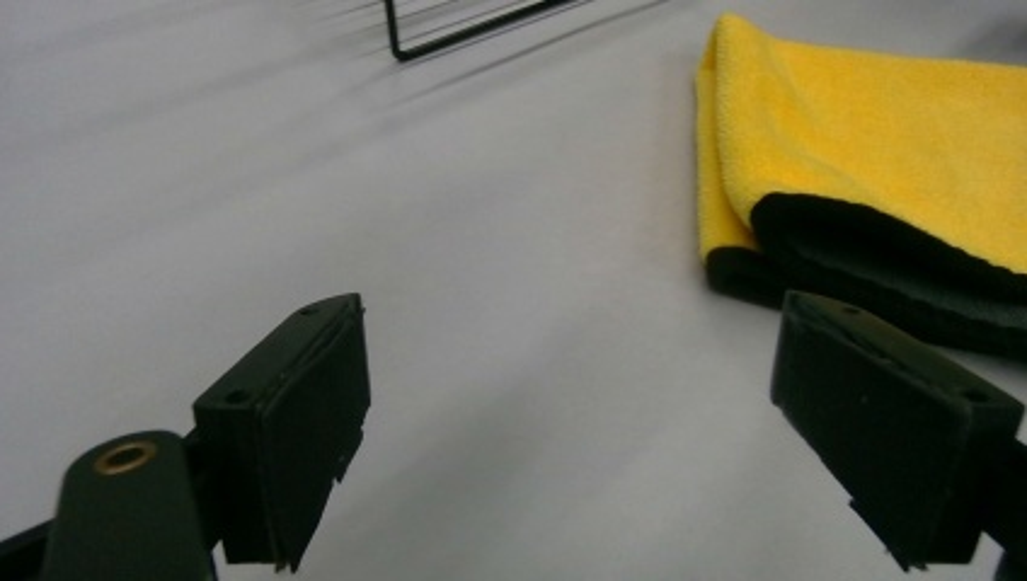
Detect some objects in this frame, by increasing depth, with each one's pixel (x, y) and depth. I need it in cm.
- yellow towel: [894, 187]; 18.9 cm
- black wire rack: [459, 32]; 25.6 cm

